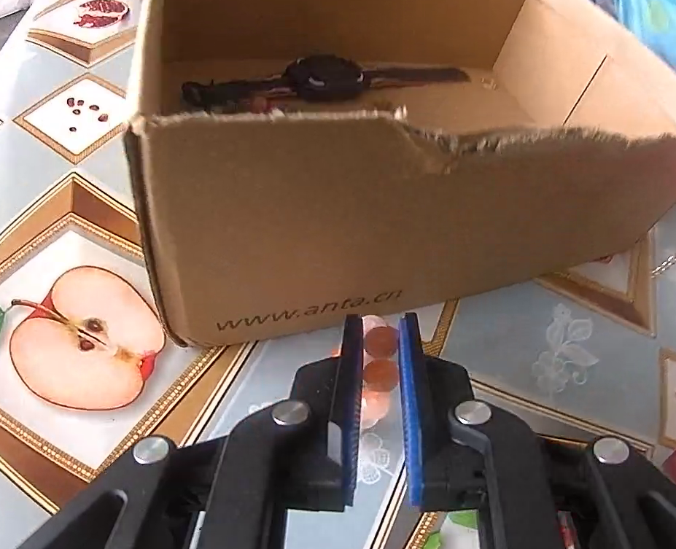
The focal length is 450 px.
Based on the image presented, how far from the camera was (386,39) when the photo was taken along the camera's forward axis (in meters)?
0.315

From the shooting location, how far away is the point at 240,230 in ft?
0.384

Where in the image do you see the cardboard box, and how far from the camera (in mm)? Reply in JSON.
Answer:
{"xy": [416, 221], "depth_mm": 140}

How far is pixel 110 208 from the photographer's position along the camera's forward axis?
20.0cm

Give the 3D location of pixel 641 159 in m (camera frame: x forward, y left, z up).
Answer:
(0.154, -0.129, 0.046)

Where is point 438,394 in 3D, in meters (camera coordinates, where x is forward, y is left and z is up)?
(0.091, -0.021, -0.026)

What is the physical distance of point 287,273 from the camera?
144 millimetres

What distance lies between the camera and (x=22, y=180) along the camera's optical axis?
19.3 cm

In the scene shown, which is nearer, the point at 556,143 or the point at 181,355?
the point at 556,143

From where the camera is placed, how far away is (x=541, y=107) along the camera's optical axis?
1.073ft

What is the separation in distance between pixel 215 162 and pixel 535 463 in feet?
0.286

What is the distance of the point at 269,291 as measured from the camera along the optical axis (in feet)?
0.494

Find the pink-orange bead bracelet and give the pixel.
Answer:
[381,372]

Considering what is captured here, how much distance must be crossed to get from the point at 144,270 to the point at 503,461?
169 millimetres

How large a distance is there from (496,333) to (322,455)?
0.155 metres

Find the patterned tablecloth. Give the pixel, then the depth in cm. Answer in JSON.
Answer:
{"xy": [569, 337], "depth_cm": 21.8}

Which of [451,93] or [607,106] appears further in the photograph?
[451,93]

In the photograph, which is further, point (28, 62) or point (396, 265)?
point (28, 62)

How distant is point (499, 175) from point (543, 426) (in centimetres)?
12.6

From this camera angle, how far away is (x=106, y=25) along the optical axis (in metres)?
0.286
